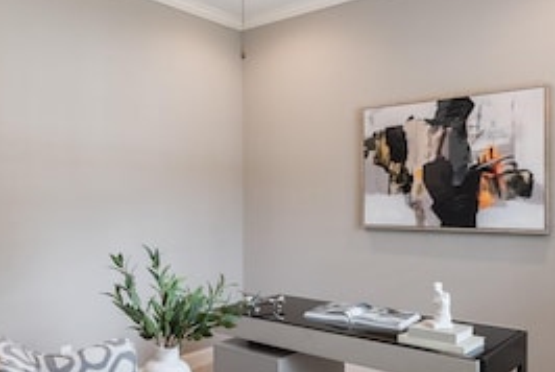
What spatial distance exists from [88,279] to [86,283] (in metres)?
0.03

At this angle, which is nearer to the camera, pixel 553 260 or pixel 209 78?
pixel 553 260

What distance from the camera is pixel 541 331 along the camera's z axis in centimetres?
343

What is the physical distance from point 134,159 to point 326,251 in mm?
1626

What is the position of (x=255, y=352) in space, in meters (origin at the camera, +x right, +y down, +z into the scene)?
(-0.14, 0.88, 2.84)

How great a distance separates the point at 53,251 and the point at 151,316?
191 cm

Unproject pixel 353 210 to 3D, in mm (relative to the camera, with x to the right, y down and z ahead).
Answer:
(527, 184, 4133)

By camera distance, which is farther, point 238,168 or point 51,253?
point 238,168

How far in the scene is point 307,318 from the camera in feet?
8.99

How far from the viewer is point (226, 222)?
458 centimetres

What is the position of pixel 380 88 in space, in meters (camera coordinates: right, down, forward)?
(0.70, -0.69, 4.04)

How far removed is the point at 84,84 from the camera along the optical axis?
3.51 m

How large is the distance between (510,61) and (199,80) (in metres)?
2.22

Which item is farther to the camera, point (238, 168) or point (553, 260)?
point (238, 168)

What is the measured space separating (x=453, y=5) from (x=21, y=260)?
3210 millimetres

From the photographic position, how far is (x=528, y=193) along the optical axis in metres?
3.44

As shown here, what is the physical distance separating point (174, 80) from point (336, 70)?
1.25 metres

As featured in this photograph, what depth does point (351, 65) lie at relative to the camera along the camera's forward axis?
4.19 m

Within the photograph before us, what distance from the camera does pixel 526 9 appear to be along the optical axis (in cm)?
353

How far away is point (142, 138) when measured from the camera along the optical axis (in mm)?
3898

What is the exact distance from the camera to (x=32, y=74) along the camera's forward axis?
10.5ft
